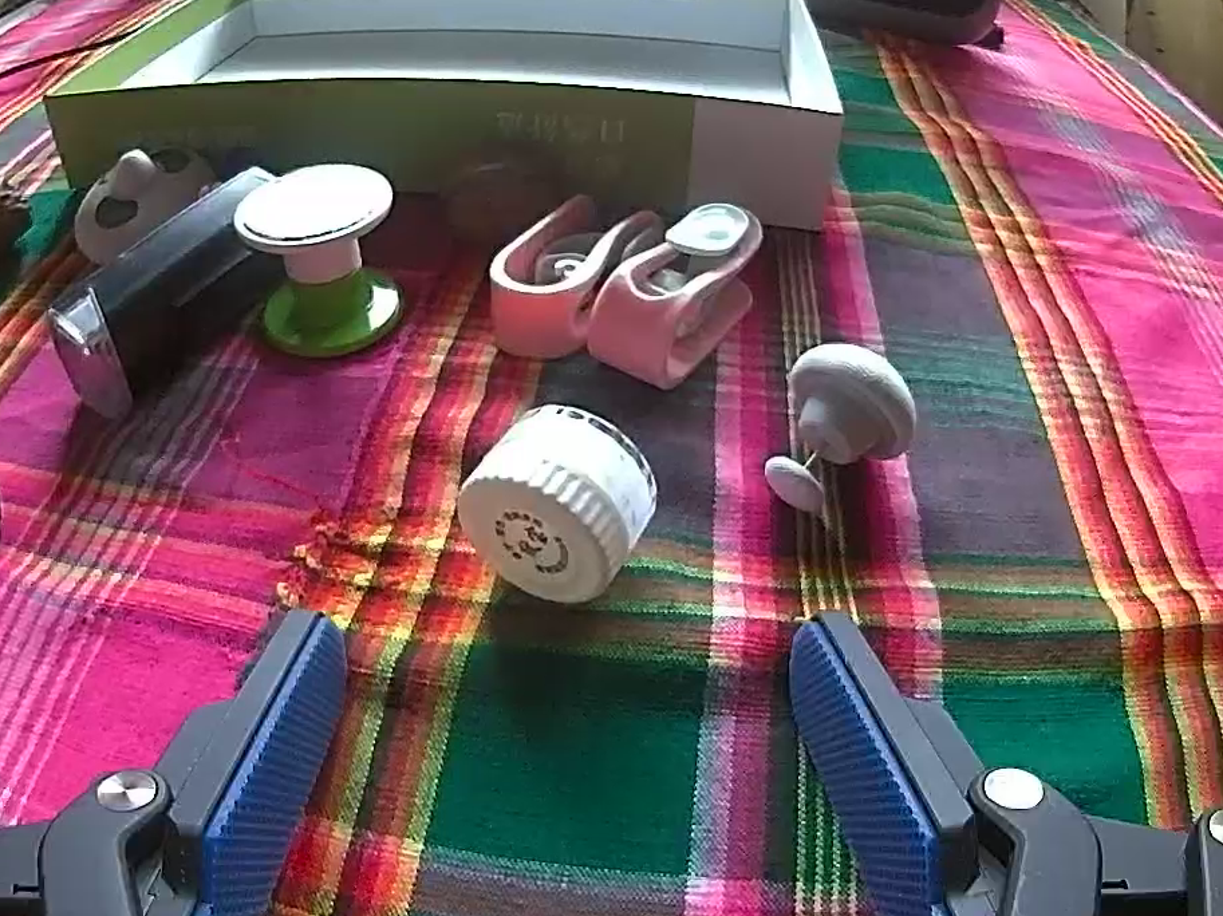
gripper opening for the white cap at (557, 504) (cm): 2.6
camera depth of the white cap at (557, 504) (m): 0.116
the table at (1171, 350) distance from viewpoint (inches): 7.1
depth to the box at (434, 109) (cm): 20.2
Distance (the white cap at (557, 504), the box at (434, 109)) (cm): 13.0
